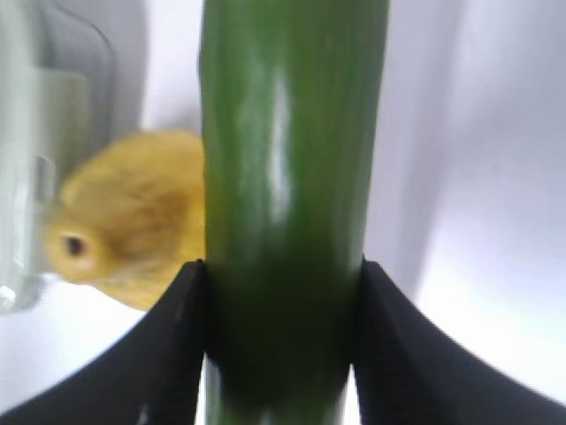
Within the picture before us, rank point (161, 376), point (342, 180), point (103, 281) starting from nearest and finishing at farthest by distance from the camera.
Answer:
point (161, 376) → point (342, 180) → point (103, 281)

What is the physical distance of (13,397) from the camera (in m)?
0.300

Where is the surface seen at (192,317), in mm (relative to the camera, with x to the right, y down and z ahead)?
(-19, 25, 89)

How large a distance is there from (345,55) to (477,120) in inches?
3.41

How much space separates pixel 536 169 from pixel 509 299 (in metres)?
0.047

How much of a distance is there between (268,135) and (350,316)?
4.6 cm

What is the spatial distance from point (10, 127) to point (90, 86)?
0.035m

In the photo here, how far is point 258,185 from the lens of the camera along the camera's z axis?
0.087m

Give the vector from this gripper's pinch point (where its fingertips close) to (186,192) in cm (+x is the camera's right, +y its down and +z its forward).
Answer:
(-3.4, -2.7, 3.2)

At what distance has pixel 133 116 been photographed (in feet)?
0.713

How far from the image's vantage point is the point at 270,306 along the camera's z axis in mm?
92

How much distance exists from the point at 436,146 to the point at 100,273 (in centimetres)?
11.9

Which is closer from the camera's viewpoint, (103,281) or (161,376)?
(161,376)

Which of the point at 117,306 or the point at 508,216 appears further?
the point at 117,306

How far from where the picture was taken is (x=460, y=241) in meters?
0.159

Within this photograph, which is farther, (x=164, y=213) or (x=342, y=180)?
(x=164, y=213)

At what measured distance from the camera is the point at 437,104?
0.505 feet

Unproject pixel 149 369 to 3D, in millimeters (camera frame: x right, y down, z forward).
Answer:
(-22, 28, 70)

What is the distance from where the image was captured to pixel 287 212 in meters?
0.087

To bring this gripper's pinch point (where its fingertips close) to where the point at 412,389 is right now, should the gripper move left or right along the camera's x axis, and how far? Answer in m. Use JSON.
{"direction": "right", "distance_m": 0.020}

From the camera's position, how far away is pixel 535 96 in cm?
14.0

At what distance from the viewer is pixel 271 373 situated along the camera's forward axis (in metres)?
0.097

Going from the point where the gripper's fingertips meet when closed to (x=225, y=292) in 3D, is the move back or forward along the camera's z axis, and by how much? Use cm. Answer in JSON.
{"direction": "back", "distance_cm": 2.4}

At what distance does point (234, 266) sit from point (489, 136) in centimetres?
10.4

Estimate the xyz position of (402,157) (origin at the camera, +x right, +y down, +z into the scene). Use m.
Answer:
(0.044, -0.015, 0.163)

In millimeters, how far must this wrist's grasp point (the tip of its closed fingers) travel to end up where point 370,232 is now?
64

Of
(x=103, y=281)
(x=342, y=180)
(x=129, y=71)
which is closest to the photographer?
(x=342, y=180)
